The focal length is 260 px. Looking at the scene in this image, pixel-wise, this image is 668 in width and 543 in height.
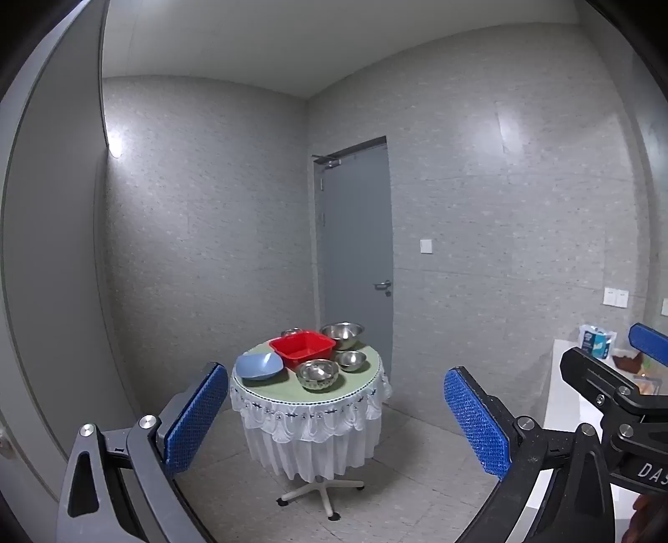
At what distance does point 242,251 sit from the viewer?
192.2 cm

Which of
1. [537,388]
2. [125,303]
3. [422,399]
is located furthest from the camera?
[422,399]

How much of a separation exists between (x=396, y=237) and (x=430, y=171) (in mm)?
499

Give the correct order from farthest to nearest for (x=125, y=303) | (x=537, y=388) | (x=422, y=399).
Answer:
(x=422, y=399) → (x=125, y=303) → (x=537, y=388)

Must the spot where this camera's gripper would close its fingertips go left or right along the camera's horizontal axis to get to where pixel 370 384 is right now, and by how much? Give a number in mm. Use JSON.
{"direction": "right", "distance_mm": 121}

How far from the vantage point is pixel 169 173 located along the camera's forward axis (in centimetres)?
143.1

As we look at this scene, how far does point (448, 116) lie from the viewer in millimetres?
1195

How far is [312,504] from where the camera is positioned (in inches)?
39.15

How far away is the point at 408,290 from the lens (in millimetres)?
1667

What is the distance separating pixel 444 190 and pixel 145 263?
1.97 metres

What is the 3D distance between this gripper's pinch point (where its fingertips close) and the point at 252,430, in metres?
0.87

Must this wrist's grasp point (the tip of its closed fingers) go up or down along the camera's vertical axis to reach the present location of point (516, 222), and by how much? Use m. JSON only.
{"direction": "up", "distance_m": 0.362}

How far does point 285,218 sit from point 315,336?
4.365 feet

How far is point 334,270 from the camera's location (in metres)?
2.20

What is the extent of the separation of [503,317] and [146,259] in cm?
223.9

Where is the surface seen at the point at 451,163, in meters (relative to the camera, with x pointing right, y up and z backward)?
(0.673, 0.701, -1.271)

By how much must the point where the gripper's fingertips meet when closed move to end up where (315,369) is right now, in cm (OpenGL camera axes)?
(-6.8, -25.4, -73.2)

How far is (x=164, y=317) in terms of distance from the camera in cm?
155.1

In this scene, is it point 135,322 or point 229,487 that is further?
point 135,322

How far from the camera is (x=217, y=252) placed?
5.842 ft

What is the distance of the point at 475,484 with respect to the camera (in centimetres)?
96.0

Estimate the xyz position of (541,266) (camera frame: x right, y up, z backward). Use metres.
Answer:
(1.035, 0.098, -0.996)

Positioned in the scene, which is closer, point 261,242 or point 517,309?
point 517,309

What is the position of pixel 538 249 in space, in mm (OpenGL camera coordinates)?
(1018, 179, -999)

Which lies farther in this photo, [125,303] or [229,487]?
[125,303]

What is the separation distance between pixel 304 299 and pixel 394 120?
5.530 ft

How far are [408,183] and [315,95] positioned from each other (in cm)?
141.8
